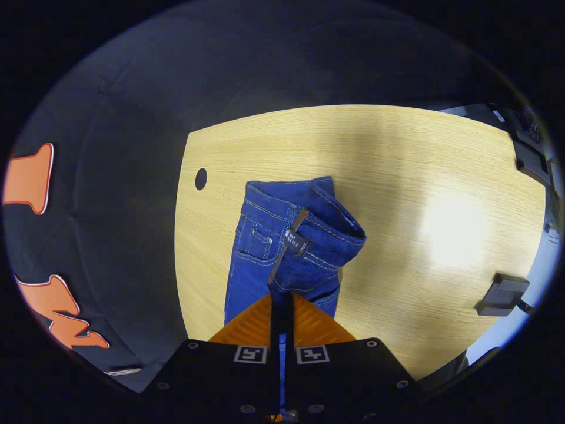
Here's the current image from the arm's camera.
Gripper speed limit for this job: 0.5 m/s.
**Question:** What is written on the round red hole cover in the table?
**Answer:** The round spot on the table is black, not red, and no writing is visible on it.

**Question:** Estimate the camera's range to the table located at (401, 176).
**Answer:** 0.179 m

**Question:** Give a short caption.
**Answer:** A gripper reaches over a garment on a tabletop.

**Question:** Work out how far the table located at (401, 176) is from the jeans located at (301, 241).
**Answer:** 0.146 m

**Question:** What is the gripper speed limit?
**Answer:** 0.5 m/s

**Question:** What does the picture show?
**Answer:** A fisheye view shows a gripper with orange fingers over folded clothing on a wooden surface, with a dark area to the left.

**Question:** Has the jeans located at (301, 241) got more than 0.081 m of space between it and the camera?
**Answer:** yes

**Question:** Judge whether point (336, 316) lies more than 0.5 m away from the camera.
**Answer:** no

